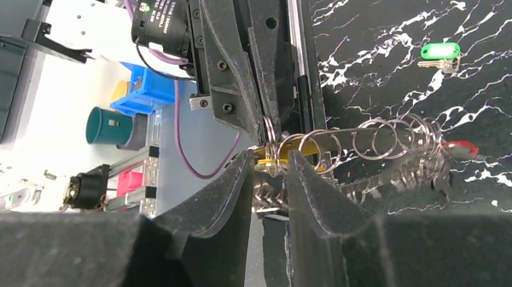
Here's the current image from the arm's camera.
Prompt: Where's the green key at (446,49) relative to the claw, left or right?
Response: right

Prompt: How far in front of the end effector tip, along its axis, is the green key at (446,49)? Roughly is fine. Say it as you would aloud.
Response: twenty-six centimetres

